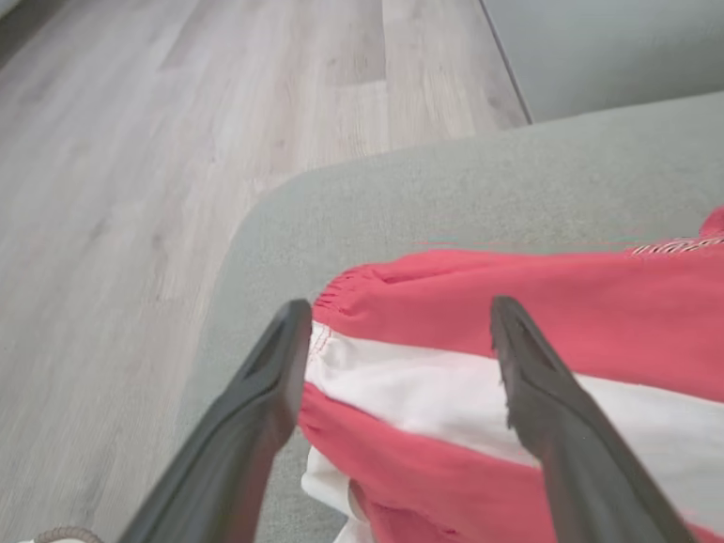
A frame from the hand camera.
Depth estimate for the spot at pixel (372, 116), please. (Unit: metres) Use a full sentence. Seen from the camera, the spot at pixel (372, 116) lies at a depth of 1.066 metres.
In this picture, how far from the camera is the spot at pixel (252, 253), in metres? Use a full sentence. The distance between the lens and the spot at pixel (252, 253) is 0.359 metres.
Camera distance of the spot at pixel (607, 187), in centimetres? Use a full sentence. Measured from the camera, the spot at pixel (607, 187) is 29.6 centimetres away.
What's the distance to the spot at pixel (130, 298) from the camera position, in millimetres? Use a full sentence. The spot at pixel (130, 298) has a depth from the camera of 887 millimetres.
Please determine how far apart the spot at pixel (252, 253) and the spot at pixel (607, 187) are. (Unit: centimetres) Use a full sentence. The distance of the spot at pixel (252, 253) from the spot at pixel (607, 187) is about 25.9 centimetres.
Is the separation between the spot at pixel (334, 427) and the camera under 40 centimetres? Yes.
